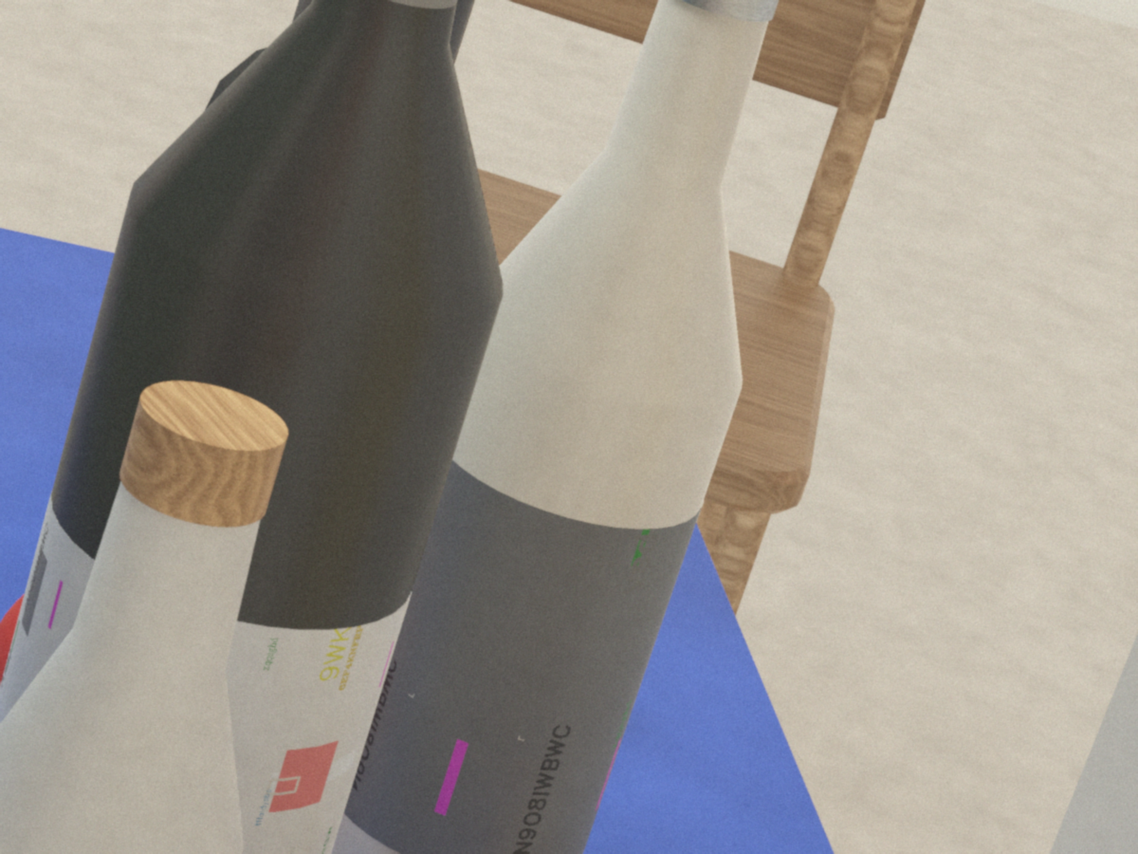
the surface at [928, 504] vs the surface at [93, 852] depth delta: 9.1ft
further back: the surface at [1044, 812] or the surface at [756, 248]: the surface at [756, 248]
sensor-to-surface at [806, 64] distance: 8.0ft
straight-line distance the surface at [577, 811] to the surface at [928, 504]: 8.3ft
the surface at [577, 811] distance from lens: 3.1ft
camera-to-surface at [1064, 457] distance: 12.1ft
